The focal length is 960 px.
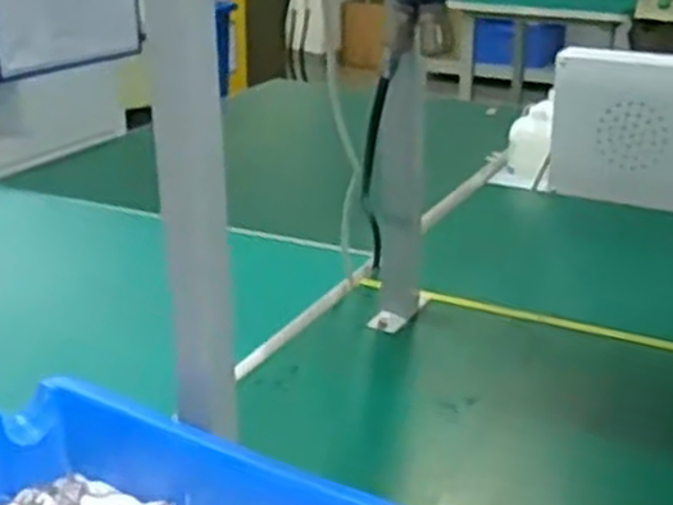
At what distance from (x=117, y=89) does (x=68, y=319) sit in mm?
383

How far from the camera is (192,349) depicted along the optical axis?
0.643 m

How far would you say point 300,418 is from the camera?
81.2 centimetres

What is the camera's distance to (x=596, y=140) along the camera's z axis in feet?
4.139

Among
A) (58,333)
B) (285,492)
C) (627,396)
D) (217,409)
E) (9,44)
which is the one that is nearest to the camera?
(285,492)

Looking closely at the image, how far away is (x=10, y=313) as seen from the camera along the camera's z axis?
1.176 meters

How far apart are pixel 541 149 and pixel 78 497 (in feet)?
3.011

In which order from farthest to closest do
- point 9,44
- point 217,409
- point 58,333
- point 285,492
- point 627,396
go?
point 9,44 → point 58,333 → point 627,396 → point 217,409 → point 285,492

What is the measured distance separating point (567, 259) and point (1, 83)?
81.4cm

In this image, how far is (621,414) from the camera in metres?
0.866

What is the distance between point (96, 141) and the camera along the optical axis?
1.410 m

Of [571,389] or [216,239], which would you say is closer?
[216,239]

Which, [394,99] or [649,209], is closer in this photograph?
[394,99]

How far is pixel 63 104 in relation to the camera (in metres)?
1.395

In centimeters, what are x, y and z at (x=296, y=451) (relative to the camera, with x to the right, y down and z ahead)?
(-3.2, 16.1, 78.6)

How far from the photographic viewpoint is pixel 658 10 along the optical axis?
2693 mm

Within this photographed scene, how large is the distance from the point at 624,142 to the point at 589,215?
11.2 centimetres

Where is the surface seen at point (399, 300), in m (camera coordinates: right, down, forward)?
(0.063, 0.048, 0.967)

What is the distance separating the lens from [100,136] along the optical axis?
55.56 inches

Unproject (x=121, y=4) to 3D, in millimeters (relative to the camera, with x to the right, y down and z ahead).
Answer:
(-303, -350, 1378)

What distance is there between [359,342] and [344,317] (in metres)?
0.043

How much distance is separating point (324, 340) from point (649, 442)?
30.9 cm

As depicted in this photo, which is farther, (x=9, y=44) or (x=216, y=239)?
(x=9, y=44)
